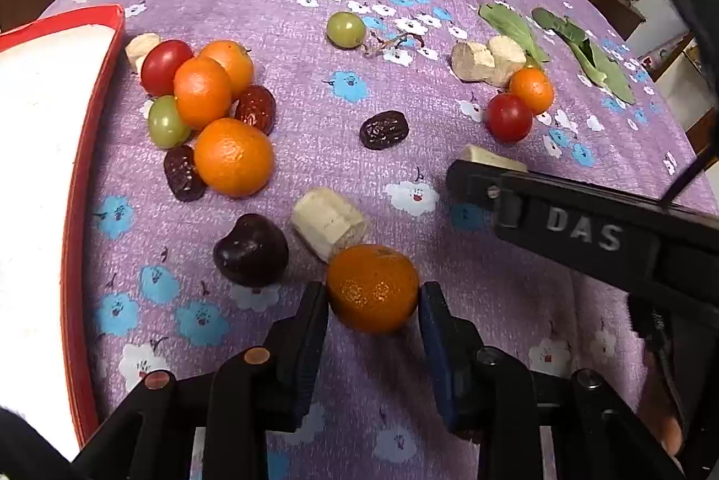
the orange at pixel (372,280) grip opening	0.032 meters
spatial distance the purple cloth at pixel (372,479) to the orange at pixel (372,280)	0.085 meters
sensor-to-purple cloth at pixel (372,479) distance	0.104 meters
